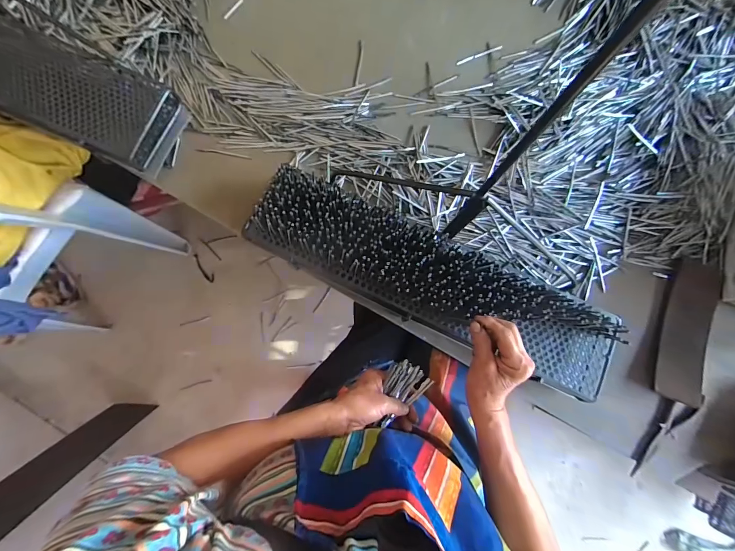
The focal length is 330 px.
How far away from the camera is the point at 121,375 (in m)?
1.101

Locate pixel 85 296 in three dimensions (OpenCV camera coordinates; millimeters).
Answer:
(-974, 72, 1132)

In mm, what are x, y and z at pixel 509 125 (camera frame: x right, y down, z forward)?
(281, -297, 648)

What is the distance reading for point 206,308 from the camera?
1.150 metres

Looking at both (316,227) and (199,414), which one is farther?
(199,414)

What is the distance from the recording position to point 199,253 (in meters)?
1.147

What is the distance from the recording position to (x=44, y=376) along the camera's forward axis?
1.080 metres

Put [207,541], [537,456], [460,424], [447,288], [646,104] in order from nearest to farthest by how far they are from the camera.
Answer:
1. [207,541]
2. [447,288]
3. [460,424]
4. [646,104]
5. [537,456]

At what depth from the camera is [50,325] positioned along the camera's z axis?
42.29 inches

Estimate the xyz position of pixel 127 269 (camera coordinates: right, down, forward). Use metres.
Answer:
(-0.835, -0.021, 1.137)

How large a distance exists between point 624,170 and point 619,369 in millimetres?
380

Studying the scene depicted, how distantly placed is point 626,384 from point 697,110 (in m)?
0.559

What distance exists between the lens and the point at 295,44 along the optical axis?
68.5 centimetres

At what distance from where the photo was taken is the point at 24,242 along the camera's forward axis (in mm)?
709

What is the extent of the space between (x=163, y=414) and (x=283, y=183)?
96.0 cm

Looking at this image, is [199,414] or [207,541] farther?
[199,414]

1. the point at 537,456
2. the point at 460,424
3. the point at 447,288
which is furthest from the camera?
the point at 537,456

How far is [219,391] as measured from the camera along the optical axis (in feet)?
3.574

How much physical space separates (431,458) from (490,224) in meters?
0.421

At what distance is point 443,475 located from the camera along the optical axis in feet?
1.164

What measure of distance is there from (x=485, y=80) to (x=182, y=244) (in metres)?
1.030

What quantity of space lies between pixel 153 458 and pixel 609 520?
4.327 ft

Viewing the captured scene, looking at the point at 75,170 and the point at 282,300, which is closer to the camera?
the point at 75,170
